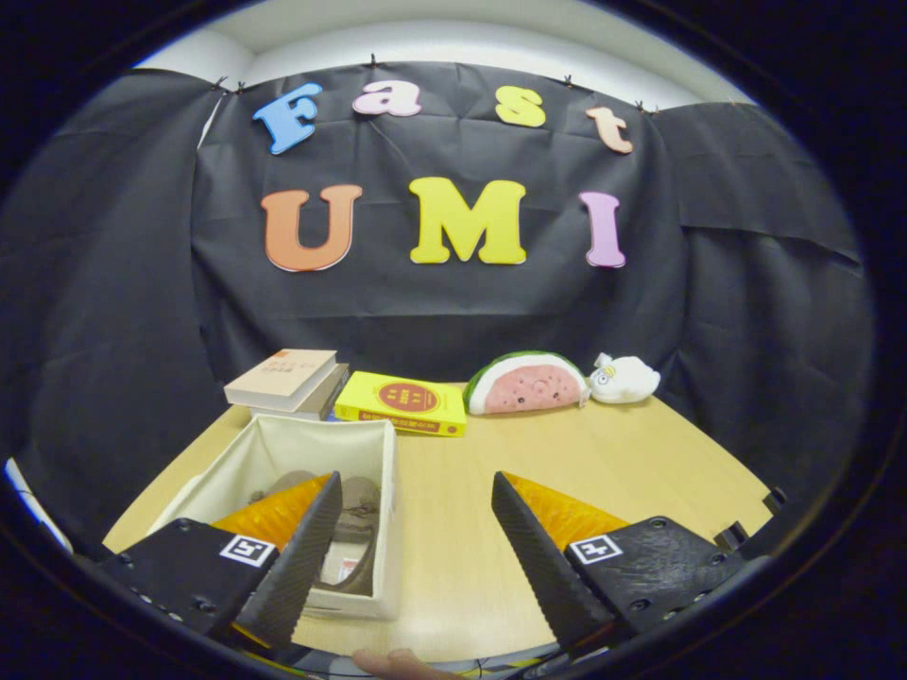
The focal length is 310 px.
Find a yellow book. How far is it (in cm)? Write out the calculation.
Position in the image: (419, 404)
Edges: (341, 394), (465, 413)
Span in the image = sqrt((465 - 341)^2 + (413 - 394)^2) = 125 px
Physical span: about 26.0 cm
Depth = focal length * physical span / span in the image = 310 * 26.0 / 125 = 64.5 cm
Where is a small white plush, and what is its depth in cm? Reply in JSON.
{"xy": [625, 381], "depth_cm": 63.8}
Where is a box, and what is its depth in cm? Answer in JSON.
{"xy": [281, 445], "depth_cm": 34.1}
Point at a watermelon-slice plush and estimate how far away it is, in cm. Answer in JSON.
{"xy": [528, 381], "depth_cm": 64.5}
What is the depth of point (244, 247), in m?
0.84
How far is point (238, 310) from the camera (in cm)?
87.8
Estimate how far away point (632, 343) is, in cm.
94.8
